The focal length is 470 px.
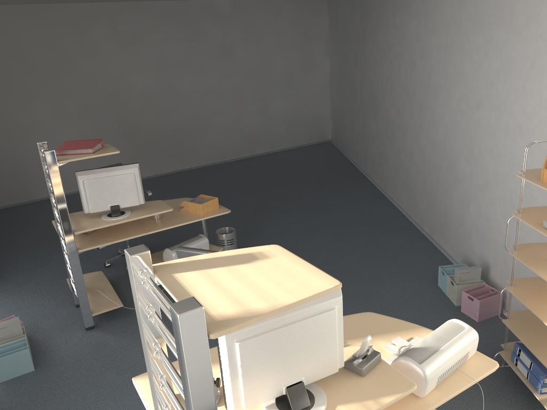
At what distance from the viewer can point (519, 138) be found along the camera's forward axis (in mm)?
3447

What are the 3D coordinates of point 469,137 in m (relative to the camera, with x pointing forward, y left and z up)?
(4.21, -1.74, 0.60)

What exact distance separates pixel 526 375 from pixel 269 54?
778 cm

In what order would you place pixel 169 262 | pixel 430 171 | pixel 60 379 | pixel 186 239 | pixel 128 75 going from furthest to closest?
pixel 128 75, pixel 186 239, pixel 430 171, pixel 60 379, pixel 169 262

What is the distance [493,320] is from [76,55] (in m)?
7.05

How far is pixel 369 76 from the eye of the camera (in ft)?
23.4

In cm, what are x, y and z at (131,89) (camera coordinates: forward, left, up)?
(816, 245, 198)

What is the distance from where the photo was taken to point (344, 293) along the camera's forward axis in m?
4.32

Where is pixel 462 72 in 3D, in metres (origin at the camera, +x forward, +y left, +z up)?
(4.21, -1.68, 1.18)

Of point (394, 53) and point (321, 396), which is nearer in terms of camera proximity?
point (321, 396)

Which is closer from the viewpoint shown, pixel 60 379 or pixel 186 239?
pixel 60 379

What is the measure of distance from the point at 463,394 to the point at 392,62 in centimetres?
429

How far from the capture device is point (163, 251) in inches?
189

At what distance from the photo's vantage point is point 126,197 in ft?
13.4

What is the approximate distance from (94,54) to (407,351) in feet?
24.0

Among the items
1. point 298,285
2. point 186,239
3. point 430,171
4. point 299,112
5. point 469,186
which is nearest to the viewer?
point 298,285

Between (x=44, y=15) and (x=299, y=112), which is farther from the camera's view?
(x=299, y=112)

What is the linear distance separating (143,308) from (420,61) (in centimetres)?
447

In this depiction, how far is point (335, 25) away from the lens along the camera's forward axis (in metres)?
9.17

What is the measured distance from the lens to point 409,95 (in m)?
5.56

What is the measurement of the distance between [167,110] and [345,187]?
141 inches

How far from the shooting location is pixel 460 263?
4.63m

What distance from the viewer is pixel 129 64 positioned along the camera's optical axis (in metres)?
8.04
